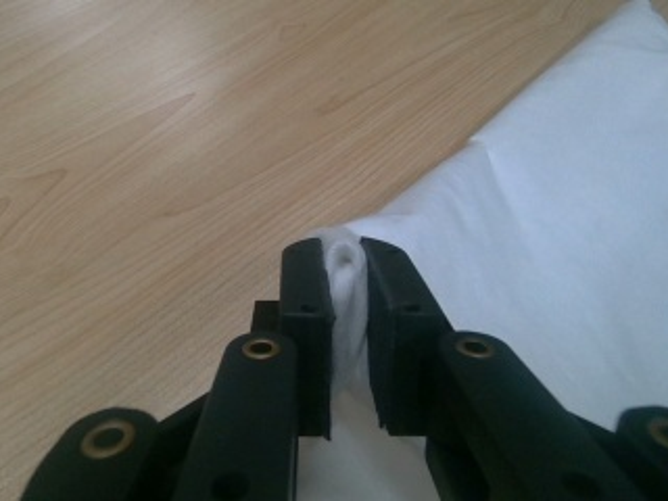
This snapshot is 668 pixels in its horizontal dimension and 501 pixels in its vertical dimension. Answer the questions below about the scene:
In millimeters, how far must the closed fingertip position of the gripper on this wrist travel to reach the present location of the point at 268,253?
68

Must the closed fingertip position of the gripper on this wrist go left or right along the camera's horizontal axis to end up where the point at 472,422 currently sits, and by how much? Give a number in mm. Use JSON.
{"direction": "right", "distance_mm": 18}

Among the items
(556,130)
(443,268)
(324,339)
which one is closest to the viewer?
(324,339)

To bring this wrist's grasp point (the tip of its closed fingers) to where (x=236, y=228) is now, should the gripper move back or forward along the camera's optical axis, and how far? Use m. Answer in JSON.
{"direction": "forward", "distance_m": 0.067}

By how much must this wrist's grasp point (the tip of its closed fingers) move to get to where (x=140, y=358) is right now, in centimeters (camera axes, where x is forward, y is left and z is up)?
(3.5, 6.5, -3.0)

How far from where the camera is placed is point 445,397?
0.069 metres

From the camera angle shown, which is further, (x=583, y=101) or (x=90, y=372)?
(x=583, y=101)

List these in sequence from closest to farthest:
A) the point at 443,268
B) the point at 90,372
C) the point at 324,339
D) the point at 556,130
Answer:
the point at 324,339 < the point at 90,372 < the point at 443,268 < the point at 556,130

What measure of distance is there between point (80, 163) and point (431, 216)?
15.2cm

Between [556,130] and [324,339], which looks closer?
[324,339]

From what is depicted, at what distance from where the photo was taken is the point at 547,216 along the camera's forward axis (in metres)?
0.197

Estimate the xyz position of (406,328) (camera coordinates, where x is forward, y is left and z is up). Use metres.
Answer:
(0.078, -0.012, -0.013)

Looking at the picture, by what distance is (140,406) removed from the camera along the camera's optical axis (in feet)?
0.458

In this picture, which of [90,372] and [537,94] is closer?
[90,372]

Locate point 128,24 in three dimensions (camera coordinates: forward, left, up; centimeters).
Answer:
(24.4, 11.7, 12.9)

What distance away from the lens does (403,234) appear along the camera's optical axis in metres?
0.179

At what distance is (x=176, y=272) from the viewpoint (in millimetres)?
166

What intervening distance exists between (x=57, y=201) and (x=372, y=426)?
15.1 cm

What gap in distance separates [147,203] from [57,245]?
0.125 feet

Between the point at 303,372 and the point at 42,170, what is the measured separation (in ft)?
0.561

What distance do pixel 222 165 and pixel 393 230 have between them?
8.0 centimetres

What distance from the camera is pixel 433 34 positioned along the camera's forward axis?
0.266 m

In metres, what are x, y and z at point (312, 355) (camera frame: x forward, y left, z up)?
(0.078, 0.004, -0.018)

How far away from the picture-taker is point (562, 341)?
169 millimetres

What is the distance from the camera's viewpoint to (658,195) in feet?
0.683

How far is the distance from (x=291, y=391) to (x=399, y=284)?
34 mm

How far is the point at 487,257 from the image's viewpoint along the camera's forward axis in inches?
7.15
